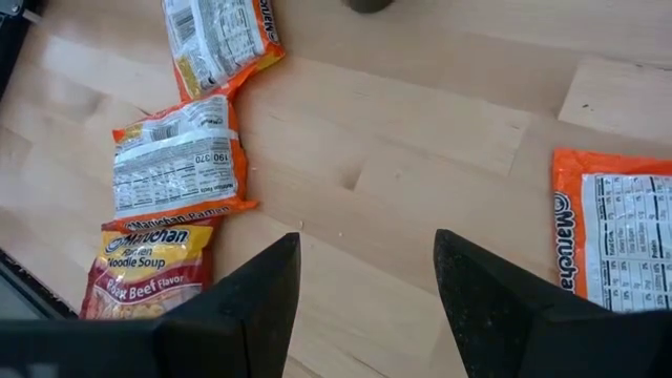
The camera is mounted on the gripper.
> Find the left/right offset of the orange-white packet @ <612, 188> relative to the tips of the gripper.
right: 15.8 cm
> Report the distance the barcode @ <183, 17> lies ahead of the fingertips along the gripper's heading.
25.5 cm
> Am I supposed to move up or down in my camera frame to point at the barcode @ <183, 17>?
up
